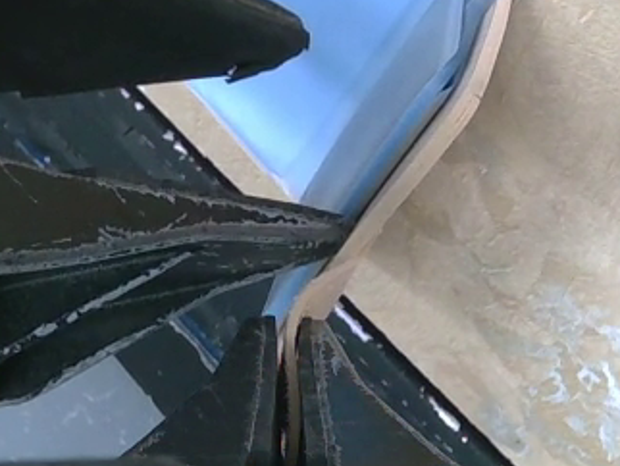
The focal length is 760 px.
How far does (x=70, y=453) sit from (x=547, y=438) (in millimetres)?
256

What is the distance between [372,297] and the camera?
9.85 inches

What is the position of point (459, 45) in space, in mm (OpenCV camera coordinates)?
(35, -44, 181)

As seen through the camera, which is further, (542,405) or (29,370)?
(542,405)

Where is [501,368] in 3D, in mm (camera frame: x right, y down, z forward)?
(58, 41, 228)

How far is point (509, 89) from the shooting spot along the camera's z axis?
0.203 meters

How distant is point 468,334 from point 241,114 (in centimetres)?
10.5

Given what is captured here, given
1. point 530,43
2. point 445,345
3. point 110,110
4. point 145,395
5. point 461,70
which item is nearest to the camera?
point 461,70

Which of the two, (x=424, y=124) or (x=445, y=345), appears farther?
(x=445, y=345)

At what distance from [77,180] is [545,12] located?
131 millimetres

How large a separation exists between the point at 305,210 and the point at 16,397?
68mm

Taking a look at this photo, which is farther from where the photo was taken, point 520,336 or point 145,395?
point 145,395

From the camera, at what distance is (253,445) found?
8.3cm

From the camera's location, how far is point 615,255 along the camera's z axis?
198 mm

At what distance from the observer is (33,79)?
171 mm

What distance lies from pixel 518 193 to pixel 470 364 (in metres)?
0.058

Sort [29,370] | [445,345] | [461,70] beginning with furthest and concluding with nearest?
[445,345] > [461,70] > [29,370]

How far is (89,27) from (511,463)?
17.7 cm

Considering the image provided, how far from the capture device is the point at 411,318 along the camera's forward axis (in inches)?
9.57

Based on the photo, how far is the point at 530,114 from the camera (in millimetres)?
201

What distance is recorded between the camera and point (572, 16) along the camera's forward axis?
188 millimetres

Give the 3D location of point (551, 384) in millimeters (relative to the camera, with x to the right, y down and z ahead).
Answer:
(70, 44, 220)

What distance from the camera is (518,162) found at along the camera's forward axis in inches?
8.16
